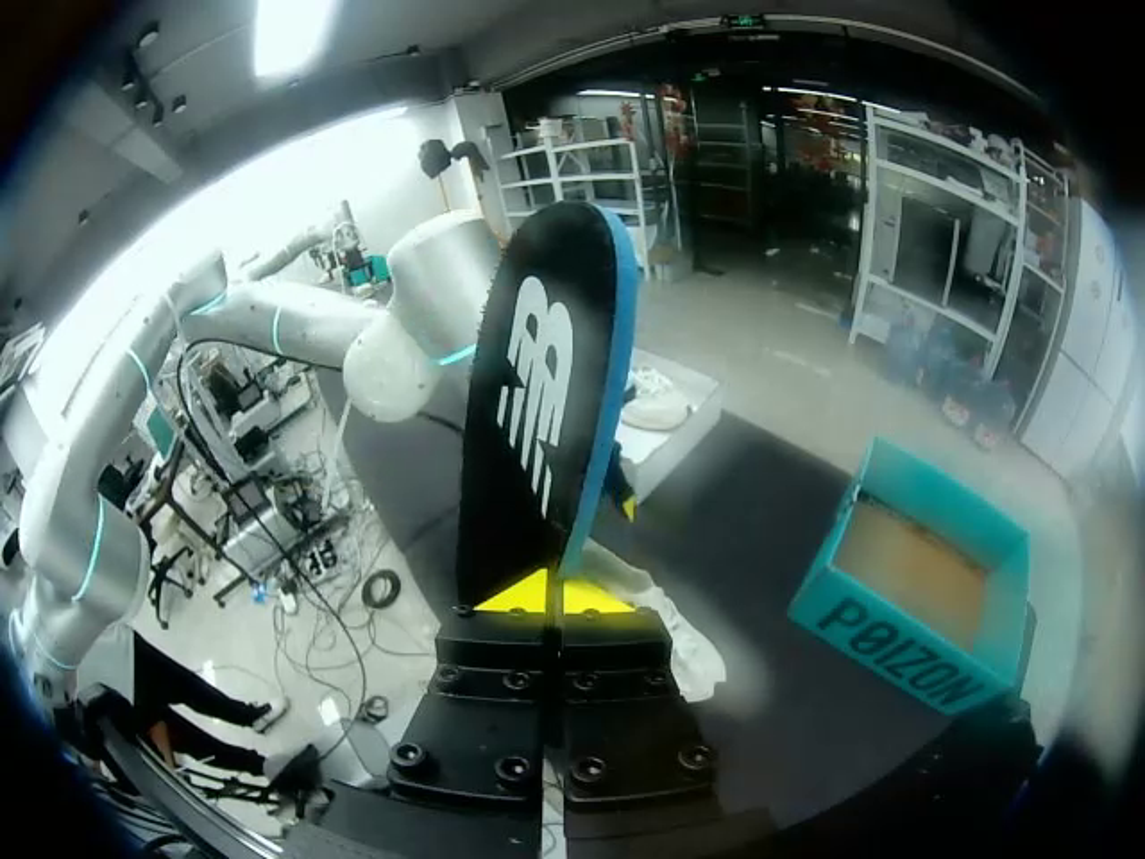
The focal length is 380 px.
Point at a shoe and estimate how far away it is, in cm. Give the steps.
Location: (657, 410)
Endpoints: (651, 429), (663, 377)
Size in pixels = sqrt((663 - 651)**2 + (429 - 377)**2) = 53 px
Real size ~ 11.2 cm
Distance = focal length * real size / size in pixels = 380 * 11.2 / 53 = 80.3 cm
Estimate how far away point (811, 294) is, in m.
2.880
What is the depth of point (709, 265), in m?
3.598
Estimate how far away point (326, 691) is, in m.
1.071
